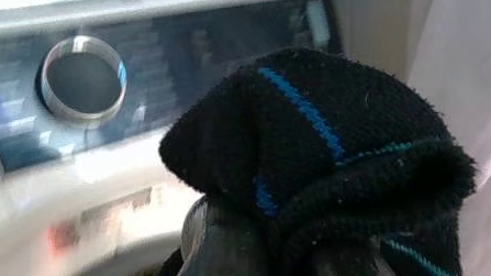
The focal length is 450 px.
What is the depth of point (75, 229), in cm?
30.8
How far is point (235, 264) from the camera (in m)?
0.062
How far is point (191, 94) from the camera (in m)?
0.337
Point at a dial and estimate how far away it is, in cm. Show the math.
Position in the image: (82, 76)
Edge pixels: (72, 123), (94, 37)
Size in pixels = sqrt((94 - 72)**2 + (123 - 37)**2) = 89 px
True size ~ 5.8 cm
Depth = focal length * true size / size in pixels = 450 * 5.8 / 89 = 29.3 cm
